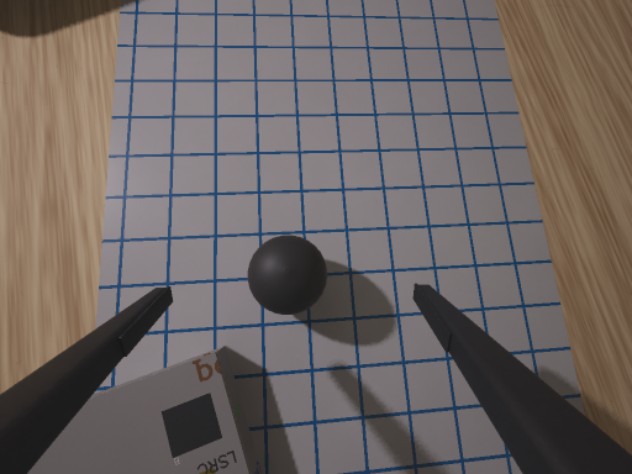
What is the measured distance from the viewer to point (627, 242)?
233 millimetres

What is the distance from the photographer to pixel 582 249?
22.8cm

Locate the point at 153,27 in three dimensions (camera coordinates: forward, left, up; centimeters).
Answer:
(23.8, 12.8, 16.5)

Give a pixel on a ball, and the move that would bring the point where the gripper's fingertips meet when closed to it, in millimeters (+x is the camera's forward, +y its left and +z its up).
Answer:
(286, 274), offset (23, 5, 5)

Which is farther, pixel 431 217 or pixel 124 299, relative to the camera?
pixel 431 217

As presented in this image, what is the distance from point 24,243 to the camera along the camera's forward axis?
198 mm

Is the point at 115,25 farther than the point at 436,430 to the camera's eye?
Yes

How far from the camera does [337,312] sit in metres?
0.205

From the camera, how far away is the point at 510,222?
8.97 inches

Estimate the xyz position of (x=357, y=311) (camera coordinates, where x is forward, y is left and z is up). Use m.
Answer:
(0.206, -0.028, -0.051)

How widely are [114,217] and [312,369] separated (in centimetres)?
16.8

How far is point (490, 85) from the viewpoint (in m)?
0.252

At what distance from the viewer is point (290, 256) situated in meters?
0.163

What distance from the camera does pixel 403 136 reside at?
236 mm

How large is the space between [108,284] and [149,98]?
0.138 meters

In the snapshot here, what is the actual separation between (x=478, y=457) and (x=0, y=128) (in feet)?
1.287

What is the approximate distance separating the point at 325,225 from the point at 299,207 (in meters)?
0.022

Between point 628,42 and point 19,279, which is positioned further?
point 628,42
